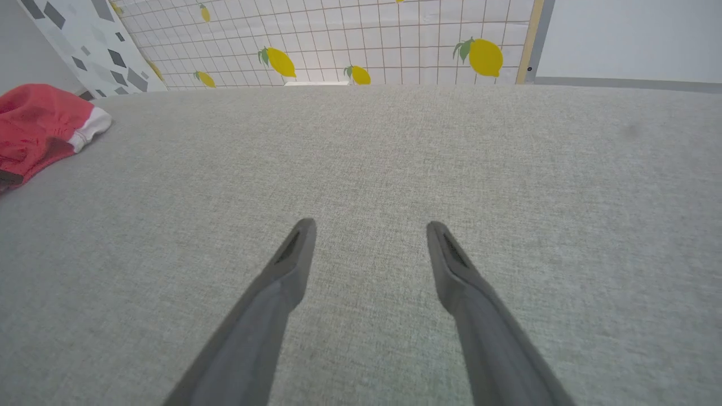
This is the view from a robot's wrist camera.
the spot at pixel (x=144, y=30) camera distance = 35.2in
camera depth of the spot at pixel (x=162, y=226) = 7.2in
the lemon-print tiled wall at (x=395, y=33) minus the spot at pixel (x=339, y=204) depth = 20.3in
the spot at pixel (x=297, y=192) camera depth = 7.4in
